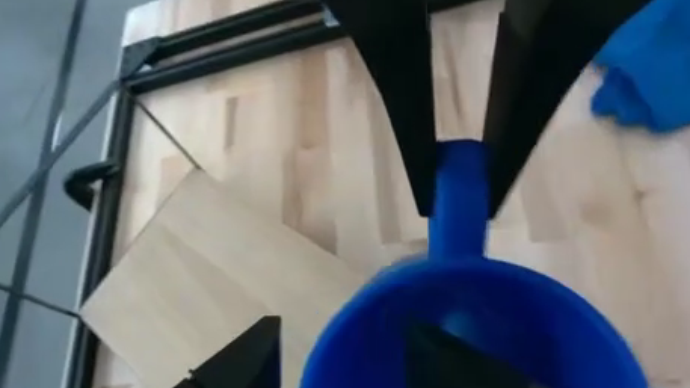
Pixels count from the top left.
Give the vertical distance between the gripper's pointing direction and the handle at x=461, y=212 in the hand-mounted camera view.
2.0 cm up.

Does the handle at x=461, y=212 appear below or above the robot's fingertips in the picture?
Above.

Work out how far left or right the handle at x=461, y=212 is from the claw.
3.4 cm to the right.

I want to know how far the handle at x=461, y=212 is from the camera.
Approx. 13.4 cm.

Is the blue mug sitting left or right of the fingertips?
Right.

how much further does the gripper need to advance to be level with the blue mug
Approx. 3.0 cm.

